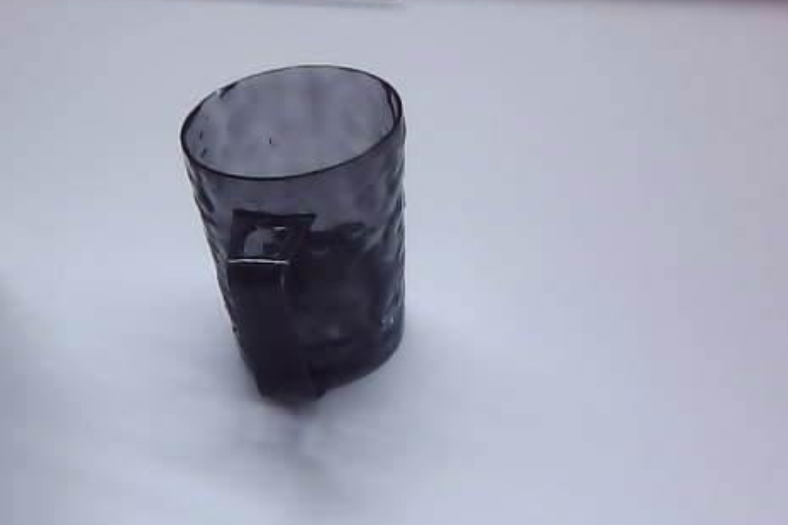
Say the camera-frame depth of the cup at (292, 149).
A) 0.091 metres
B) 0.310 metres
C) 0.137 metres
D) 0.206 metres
B
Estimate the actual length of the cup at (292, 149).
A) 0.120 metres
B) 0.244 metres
A
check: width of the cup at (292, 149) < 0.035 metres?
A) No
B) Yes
A
